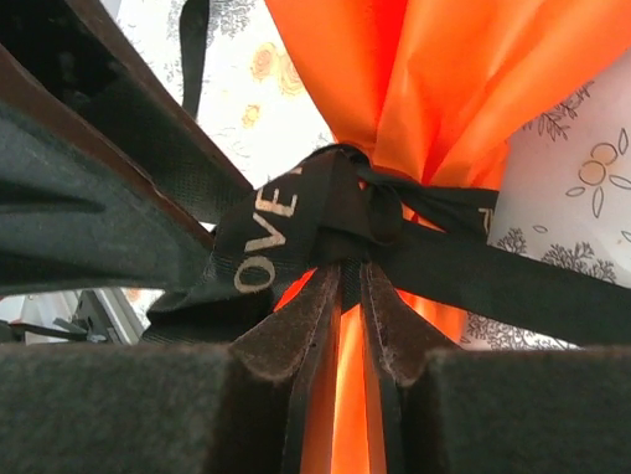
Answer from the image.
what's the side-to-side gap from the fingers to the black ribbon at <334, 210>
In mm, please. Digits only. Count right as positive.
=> -4
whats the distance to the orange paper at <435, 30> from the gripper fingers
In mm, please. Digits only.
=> 80
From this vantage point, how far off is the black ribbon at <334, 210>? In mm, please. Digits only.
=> 143
